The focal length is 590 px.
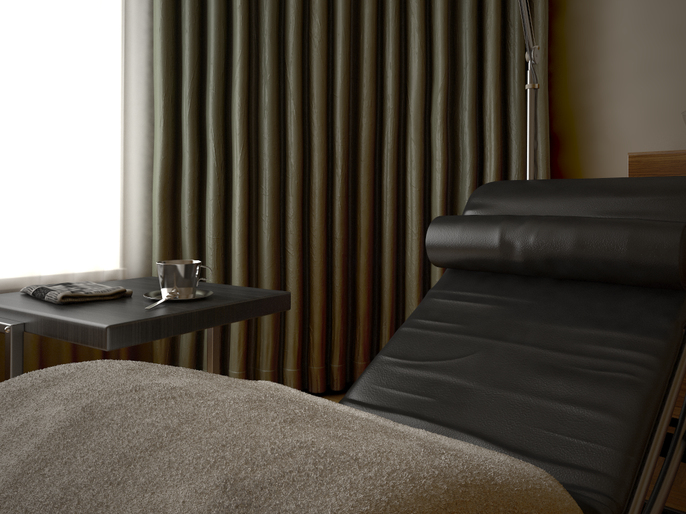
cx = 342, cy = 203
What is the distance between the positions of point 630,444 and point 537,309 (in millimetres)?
379

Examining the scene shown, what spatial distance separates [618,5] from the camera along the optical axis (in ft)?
7.52

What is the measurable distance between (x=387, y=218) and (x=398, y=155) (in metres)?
0.25

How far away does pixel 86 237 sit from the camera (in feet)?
6.95

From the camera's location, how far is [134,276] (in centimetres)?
223

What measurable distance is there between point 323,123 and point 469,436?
144 centimetres

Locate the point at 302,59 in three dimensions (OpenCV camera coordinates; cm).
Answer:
(-15, -55, 225)

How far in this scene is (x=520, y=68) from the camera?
2.25 metres

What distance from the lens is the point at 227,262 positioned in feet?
7.35

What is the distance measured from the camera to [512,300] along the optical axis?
1.30 meters

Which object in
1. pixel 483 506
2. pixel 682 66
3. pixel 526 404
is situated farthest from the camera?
pixel 682 66

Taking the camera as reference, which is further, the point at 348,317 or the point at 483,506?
the point at 348,317

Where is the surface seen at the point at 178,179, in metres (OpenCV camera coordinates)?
(-0.63, -0.09, 2.27)

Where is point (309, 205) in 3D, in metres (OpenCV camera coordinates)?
(-0.13, 0.01, 2.25)

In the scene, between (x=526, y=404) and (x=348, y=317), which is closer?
(x=526, y=404)

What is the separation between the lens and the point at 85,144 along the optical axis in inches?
83.2

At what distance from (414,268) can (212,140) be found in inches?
35.6

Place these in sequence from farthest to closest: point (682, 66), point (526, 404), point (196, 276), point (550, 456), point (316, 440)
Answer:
point (682, 66) → point (196, 276) → point (526, 404) → point (550, 456) → point (316, 440)

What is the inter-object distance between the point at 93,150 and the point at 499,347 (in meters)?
1.60

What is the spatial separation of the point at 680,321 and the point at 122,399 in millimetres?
963

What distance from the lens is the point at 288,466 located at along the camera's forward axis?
0.49 metres

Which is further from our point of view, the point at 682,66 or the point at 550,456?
the point at 682,66

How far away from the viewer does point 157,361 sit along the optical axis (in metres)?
2.20
